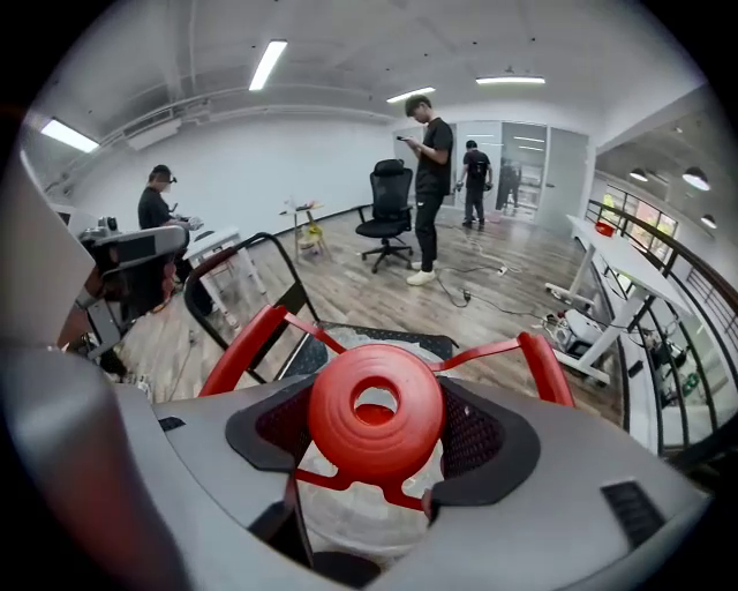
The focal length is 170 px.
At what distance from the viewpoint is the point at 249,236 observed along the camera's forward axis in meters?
3.227

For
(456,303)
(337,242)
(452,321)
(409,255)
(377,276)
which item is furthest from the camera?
(337,242)

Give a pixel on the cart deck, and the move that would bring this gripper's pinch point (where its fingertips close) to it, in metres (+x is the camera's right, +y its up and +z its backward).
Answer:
[444, 341], offset (0.368, -0.201, -0.798)

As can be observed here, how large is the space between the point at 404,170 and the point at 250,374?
6.920 feet

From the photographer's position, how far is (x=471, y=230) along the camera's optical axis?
281.2 centimetres

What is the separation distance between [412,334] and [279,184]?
13.960ft

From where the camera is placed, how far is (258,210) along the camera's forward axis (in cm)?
314.7

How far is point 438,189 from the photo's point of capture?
3.979ft

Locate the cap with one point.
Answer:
(375, 414)

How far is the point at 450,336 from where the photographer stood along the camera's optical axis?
112.9 cm

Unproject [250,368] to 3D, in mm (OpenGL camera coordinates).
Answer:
(-518, -300, -581)

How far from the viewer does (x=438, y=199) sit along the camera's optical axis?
1276 millimetres

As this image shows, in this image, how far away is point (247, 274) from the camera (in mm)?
2266

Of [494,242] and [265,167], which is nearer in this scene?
[494,242]

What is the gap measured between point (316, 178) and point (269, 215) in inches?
58.00

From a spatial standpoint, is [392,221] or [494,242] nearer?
[392,221]

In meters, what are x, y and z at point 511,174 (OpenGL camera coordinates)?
(3.130, 2.829, -3.011)

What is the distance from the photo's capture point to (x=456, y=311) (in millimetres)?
1311

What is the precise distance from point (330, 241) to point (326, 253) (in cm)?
56.9
